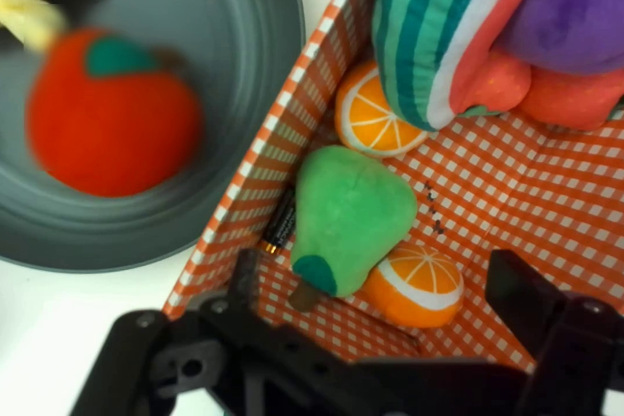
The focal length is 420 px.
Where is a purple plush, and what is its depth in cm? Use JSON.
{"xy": [571, 34], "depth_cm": 16.1}
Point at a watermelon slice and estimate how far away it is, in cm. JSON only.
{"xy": [420, 63], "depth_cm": 16.9}
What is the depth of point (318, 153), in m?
0.24
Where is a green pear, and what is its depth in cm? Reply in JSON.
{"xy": [351, 214], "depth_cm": 21.4}
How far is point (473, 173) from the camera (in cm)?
27.1
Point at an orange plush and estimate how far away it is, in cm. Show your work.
Location: (418, 286)
Edge pixels: (390, 320), (444, 256)
Size in the image = sqrt((444 - 390)^2 + (320 - 256)^2) = 84 px
True size: about 4.9 cm
Depth = focal length * true size / size in the image = 420 * 4.9 / 84 = 24.5 cm
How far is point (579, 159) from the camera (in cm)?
24.2
